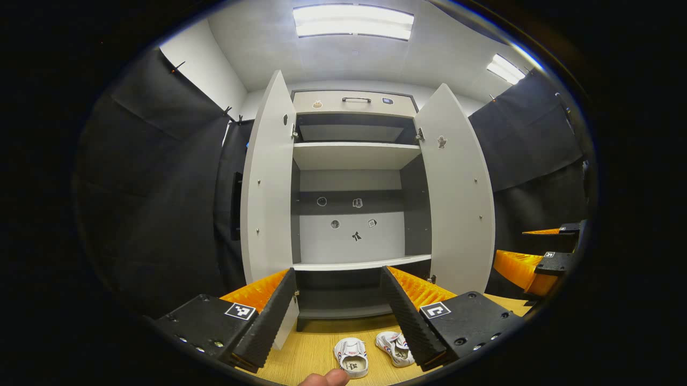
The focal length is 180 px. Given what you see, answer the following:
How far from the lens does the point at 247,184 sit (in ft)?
0.862

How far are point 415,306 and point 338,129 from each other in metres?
0.790

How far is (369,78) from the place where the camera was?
2.015 m

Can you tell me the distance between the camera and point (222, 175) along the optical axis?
87.8 cm

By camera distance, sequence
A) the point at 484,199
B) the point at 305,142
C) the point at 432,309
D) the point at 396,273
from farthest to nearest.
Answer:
the point at 305,142 → the point at 484,199 → the point at 396,273 → the point at 432,309

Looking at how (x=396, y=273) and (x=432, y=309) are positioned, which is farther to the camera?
(x=396, y=273)

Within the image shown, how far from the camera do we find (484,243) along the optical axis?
10.96 inches

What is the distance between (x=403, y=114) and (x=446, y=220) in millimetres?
525

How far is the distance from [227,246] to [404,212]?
97.9 cm

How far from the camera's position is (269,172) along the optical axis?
1.183 ft

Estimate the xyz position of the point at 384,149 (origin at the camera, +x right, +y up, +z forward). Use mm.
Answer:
(156, 194, 606)

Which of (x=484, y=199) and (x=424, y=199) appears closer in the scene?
(x=484, y=199)

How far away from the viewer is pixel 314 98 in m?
0.644

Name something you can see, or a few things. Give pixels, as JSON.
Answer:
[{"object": "open shoe cabinet", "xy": [354, 262]}]

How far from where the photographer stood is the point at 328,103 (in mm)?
639

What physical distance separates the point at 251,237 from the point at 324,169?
0.571 m

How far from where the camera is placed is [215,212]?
0.795 meters

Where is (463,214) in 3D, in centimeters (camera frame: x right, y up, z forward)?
(31.7, -5.7, 36.5)
